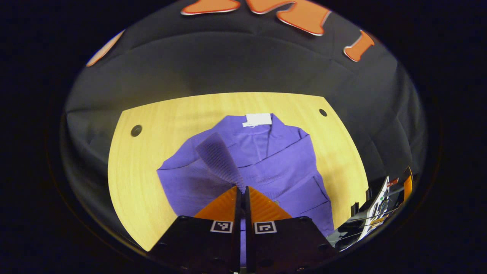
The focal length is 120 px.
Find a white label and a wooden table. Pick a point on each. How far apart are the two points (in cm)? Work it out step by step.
White label: at (257, 119), depth ≈ 41.8 cm
Wooden table: at (151, 125), depth ≈ 35.7 cm
Difference in the image plane ≈ 39.0 cm
Depth difference = 41.8 − 35.7 = 6.1 cm
Straight-line distance = √(difference in the image plane² + depth difference²) = √(39.0² + 6.1²) = 39.5 cm
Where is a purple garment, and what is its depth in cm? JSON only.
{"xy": [266, 164], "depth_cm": 33.8}
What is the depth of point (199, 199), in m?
0.254
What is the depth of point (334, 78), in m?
0.383
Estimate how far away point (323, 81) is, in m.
0.419
